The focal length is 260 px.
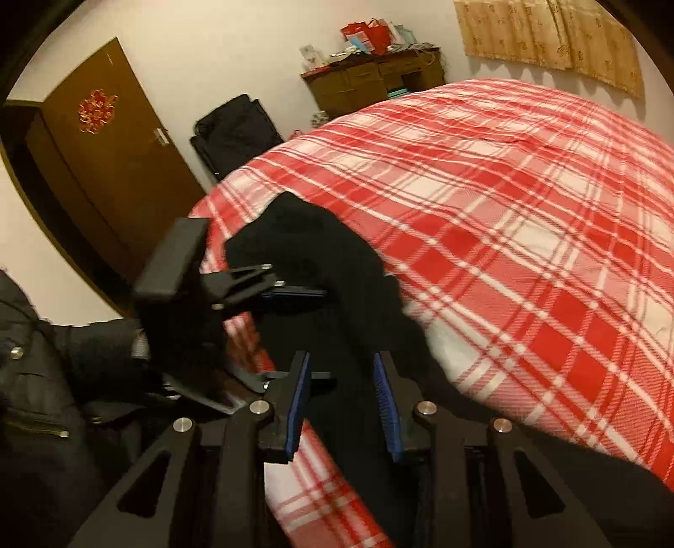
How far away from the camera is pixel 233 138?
1790 millimetres

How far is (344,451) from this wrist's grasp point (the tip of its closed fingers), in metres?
0.080

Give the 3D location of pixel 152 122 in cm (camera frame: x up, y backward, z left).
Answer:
(132.0, -131.1, 147.2)

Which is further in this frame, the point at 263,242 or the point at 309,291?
the point at 263,242

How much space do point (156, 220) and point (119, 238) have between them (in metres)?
0.418

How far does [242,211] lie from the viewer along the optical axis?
1.388 ft

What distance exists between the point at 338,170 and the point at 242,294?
283 mm

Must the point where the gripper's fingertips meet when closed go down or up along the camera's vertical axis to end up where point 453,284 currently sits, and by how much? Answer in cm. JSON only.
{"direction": "up", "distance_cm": 4.1}

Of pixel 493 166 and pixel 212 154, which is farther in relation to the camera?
pixel 212 154

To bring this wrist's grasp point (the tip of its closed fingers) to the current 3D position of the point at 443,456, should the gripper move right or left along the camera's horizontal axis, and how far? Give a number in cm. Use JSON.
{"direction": "right", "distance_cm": 2.7}

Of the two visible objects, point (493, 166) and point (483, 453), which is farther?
point (493, 166)

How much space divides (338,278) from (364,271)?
0.080 ft

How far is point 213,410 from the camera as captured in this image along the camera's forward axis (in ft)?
0.507

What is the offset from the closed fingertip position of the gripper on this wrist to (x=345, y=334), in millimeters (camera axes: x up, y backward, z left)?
(0, -80, -4)

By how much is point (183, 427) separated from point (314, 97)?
2536 mm

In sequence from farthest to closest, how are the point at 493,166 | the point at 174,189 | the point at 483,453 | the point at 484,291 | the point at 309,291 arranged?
the point at 174,189 > the point at 493,166 > the point at 309,291 > the point at 484,291 > the point at 483,453

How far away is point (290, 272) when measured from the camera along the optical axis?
0.911 feet

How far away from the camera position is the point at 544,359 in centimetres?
13.5

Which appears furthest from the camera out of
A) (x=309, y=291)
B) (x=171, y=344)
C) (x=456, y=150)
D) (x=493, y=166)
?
(x=456, y=150)

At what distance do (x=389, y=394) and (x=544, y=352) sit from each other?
0.452ft

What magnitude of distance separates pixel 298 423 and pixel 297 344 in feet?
0.440

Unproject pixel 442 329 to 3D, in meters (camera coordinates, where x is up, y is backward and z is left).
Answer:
(-0.030, -0.183, -0.078)

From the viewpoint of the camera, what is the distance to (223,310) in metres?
0.219

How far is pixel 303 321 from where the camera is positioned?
23.3 cm

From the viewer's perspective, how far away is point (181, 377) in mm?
161

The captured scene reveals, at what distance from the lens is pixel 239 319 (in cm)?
28.4

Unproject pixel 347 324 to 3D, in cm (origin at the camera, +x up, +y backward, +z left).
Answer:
(-2.8, -21.1, -0.7)
